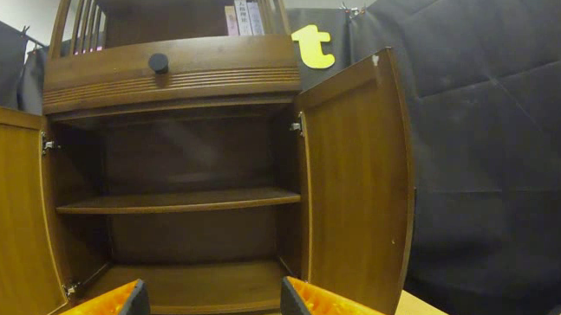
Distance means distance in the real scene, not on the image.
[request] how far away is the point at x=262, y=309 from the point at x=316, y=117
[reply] approx 47.0 cm
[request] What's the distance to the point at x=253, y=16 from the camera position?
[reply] 74.4 cm or so.
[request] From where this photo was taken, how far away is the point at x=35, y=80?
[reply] The depth is 86.0 cm.
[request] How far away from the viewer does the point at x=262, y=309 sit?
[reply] 53.3 cm, roughly.
